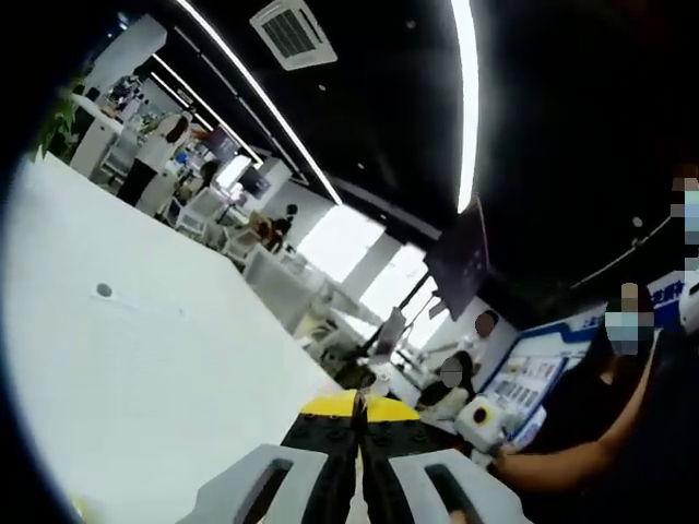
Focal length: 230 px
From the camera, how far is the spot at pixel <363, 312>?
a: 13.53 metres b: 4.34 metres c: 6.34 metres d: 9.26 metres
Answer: b
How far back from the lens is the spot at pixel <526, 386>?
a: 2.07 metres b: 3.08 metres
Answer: a
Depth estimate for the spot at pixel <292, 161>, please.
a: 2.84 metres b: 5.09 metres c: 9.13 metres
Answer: b
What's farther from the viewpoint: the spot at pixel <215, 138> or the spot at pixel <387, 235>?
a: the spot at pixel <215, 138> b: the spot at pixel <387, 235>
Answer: b
